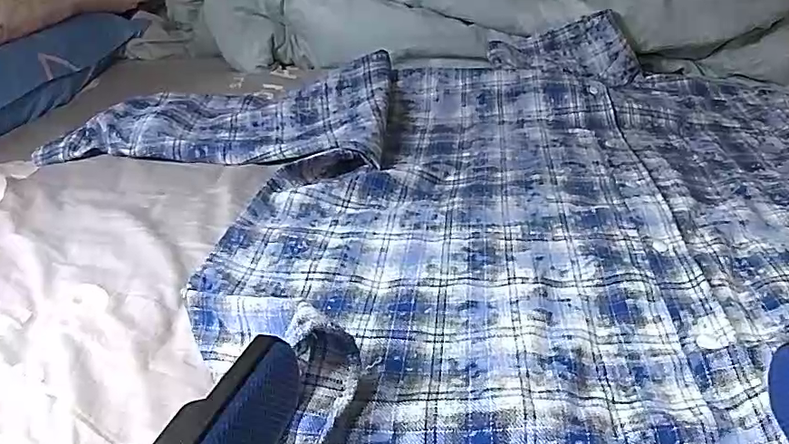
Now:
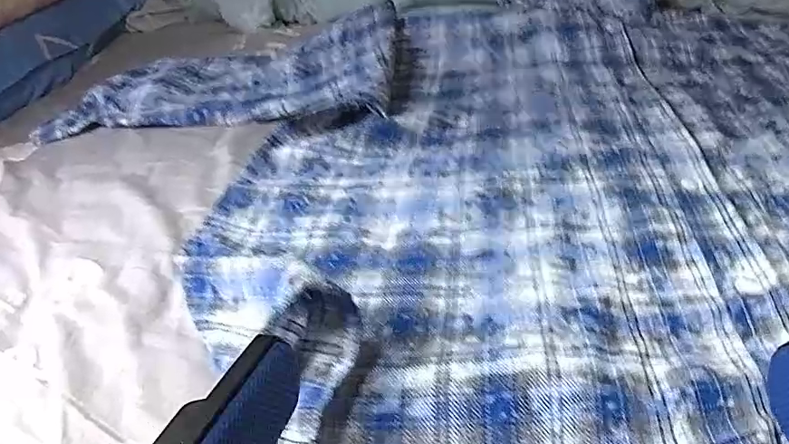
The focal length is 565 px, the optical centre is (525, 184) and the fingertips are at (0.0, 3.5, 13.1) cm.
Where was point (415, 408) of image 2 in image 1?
[406, 439]
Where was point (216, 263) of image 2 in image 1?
[224, 299]
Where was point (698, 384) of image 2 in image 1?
[658, 428]
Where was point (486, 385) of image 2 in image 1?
[470, 421]
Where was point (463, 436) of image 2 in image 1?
out of view
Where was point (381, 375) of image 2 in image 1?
[376, 409]
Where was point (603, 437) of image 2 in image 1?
out of view
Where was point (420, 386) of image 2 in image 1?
[411, 420]
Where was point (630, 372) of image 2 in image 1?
[596, 415]
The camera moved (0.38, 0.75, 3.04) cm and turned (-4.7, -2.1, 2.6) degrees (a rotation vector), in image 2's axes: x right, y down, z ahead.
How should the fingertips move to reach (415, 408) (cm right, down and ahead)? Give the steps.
In image 1: (406, 439)
Lens distortion: too large to triangulate
Depth by eye ≈ 19.9 cm
Right of the camera ≈ -4.2 cm
Down from the camera ≈ 8.5 cm
From the fingertips = (right, down, depth) - fingertips = (-4.2, 8.5, 19.9) - (0.0, 3.5, 13.1) = (-4.2, 5.0, 6.8) cm
Is that point where the fingertips would close? no
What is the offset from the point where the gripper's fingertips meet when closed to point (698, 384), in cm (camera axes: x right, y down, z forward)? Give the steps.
In image 1: (658, 428)
Lens distortion: too large to triangulate
Depth by eye ≈ 21.3 cm
Right of the camera ≈ 7.1 cm
Down from the camera ≈ 8.2 cm
From the fingertips = (right, down, depth) - fingertips = (7.1, 8.2, 21.3) - (0.0, 3.5, 13.1) = (7.1, 4.7, 8.2) cm
Is that point where the fingertips would close? no
